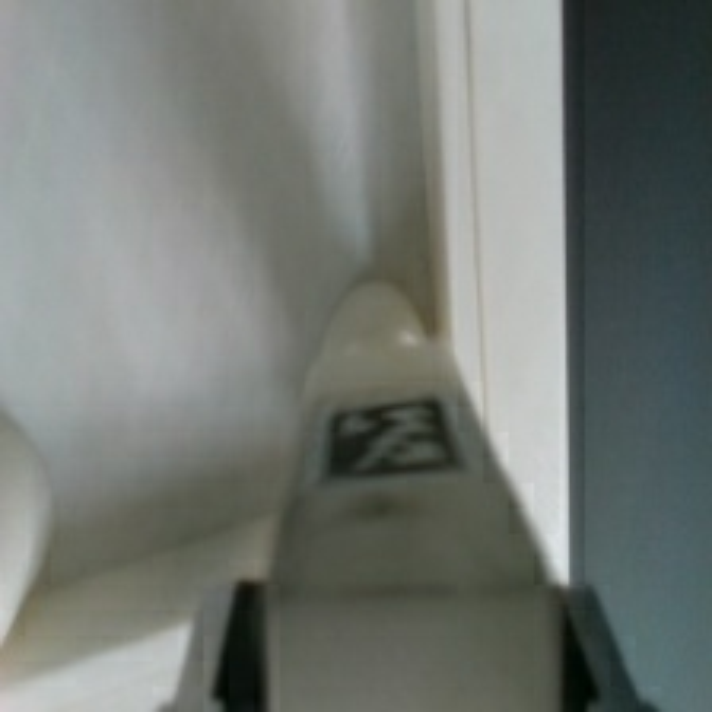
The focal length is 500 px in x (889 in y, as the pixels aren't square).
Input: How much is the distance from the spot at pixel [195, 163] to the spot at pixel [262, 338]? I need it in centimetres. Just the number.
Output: 3
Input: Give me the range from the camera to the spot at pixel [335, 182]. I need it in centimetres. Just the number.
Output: 14
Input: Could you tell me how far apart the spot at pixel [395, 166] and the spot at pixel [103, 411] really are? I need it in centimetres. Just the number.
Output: 9
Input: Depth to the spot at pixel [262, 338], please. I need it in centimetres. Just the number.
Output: 15
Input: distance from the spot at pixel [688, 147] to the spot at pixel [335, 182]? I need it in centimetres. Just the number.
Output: 10
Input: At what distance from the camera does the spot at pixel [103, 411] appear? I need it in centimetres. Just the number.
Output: 15
